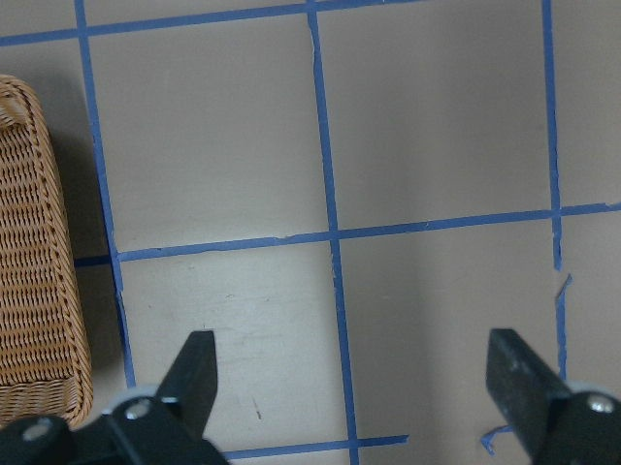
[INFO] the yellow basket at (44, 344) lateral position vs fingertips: Left 0.305 meters
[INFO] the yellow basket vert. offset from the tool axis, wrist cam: Down 0.142 meters
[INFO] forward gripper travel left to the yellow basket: 0.284 meters
